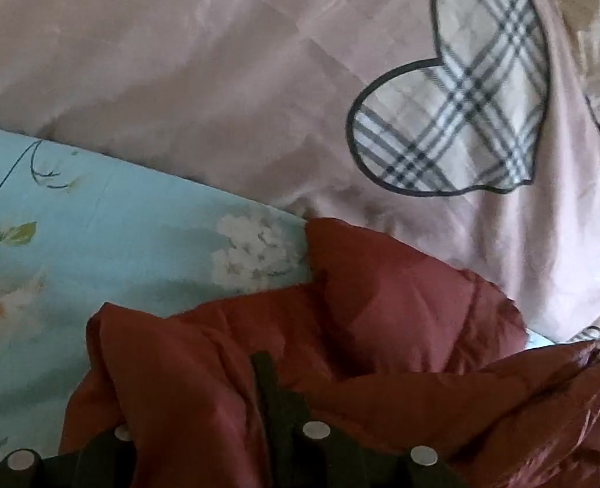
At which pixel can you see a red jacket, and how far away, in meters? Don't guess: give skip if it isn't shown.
(x=380, y=331), 0.214 m
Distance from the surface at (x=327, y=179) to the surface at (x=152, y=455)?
0.225 m
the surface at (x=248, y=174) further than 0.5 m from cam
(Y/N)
N
